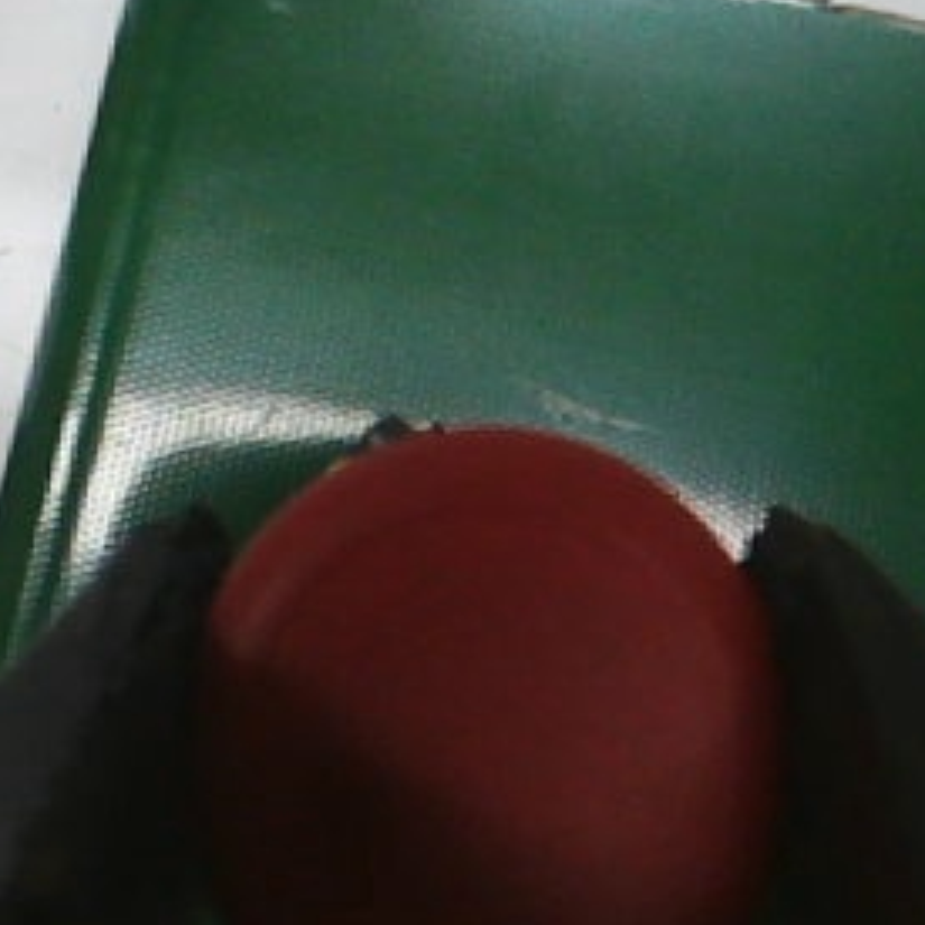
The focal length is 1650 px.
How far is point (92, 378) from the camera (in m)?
0.18
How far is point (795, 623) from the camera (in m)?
0.12
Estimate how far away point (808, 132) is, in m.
0.19
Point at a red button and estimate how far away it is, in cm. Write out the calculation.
Location: (489, 785)
Opposite edges: (193, 755), (775, 755)
Size in the image = 775 − 193 = 582 px
True size ≈ 3.8 cm
Depth = focal length × true size ÷ size in the image = 1650 × 3.8 ÷ 582 = 10.8 cm
